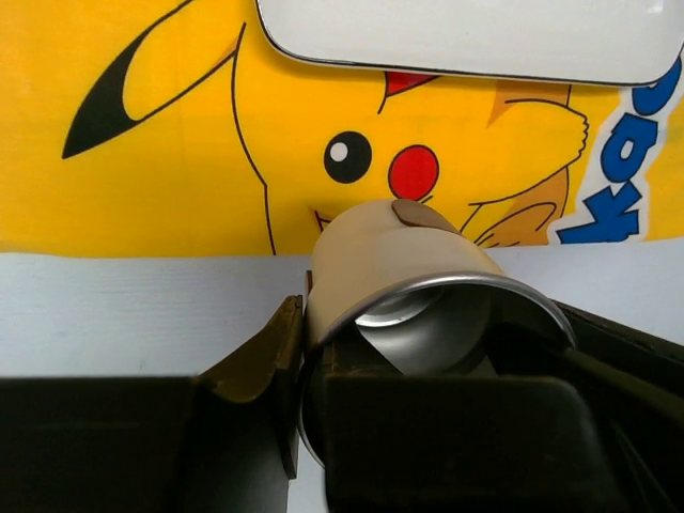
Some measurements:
**How much more distant from the viewpoint is the spot at (368, 328) than the spot at (481, 254) in meters?**
0.038 meters

**Say the depth of the spot at (100, 448). In meters, please.**
0.031 meters

**Find the distance between the spot at (661, 157) and the camera. In meters, please.**
0.301 meters

